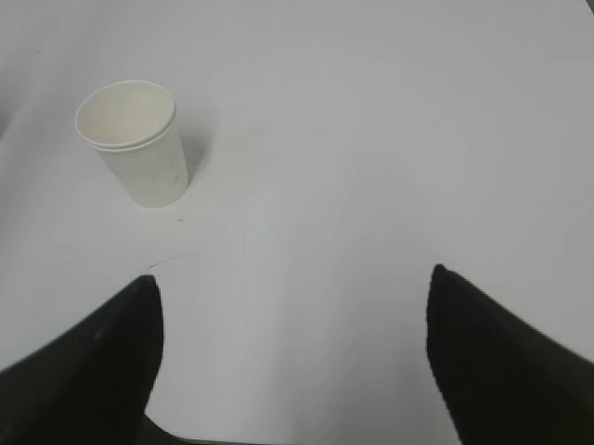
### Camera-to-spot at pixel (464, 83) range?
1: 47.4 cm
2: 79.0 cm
1: 47.4 cm

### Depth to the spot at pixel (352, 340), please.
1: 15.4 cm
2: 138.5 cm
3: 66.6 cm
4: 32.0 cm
4: 32.0 cm

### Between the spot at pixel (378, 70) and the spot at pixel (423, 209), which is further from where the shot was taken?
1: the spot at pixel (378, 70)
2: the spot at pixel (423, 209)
1: the spot at pixel (378, 70)

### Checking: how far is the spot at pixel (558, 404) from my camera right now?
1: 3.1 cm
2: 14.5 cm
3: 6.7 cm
3: 6.7 cm

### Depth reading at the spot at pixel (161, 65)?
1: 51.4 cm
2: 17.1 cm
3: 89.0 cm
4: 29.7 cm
1: 51.4 cm

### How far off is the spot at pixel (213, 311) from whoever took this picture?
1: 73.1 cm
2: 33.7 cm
2: 33.7 cm

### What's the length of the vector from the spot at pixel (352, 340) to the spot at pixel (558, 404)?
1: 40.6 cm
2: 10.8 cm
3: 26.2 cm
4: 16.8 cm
3: 26.2 cm

